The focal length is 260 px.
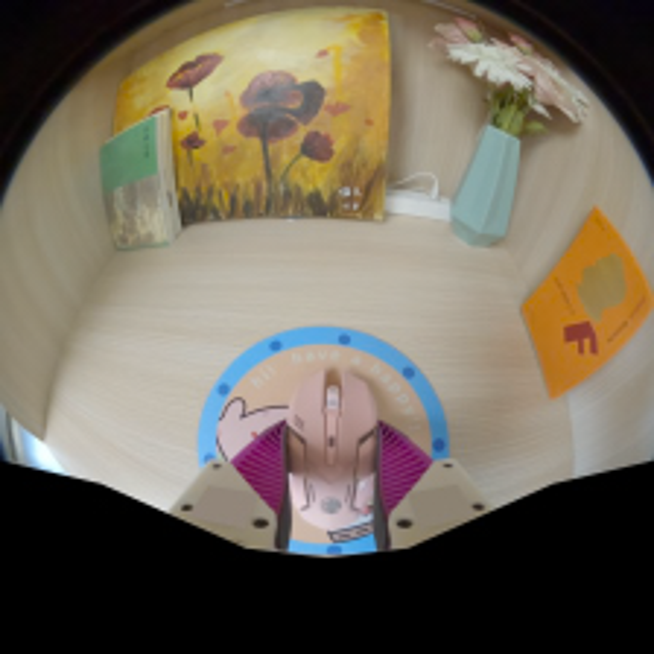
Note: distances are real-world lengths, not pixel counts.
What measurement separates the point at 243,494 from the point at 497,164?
402 mm

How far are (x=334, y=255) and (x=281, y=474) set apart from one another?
0.27 meters

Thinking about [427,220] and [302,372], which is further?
[427,220]

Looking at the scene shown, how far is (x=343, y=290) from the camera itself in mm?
284

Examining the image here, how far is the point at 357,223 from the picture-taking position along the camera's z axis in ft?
1.19

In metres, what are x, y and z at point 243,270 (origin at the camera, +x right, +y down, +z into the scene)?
(-0.106, -0.071, 0.306)

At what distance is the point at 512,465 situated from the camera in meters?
0.16

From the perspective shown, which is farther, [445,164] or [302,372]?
[445,164]

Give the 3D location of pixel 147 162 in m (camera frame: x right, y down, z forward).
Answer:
(-0.278, -0.253, 0.249)

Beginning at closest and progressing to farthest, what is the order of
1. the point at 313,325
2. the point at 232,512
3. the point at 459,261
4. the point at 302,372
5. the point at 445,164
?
the point at 232,512
the point at 302,372
the point at 313,325
the point at 459,261
the point at 445,164

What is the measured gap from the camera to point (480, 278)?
0.998 ft

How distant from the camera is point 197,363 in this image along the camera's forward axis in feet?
0.76

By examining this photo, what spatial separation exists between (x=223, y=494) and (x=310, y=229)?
0.35 meters

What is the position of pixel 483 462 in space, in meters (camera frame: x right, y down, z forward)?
(0.140, 0.123, 0.172)

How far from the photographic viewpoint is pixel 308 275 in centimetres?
29.8

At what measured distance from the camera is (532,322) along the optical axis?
0.24 meters

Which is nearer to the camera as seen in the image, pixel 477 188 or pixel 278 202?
pixel 477 188

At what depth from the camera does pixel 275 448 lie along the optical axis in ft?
0.39

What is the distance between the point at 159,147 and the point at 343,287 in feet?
1.16

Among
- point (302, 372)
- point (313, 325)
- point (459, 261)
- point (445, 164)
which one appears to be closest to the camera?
point (302, 372)

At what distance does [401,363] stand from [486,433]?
111mm

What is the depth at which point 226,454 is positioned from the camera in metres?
0.18

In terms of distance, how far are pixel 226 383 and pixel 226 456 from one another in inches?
2.68
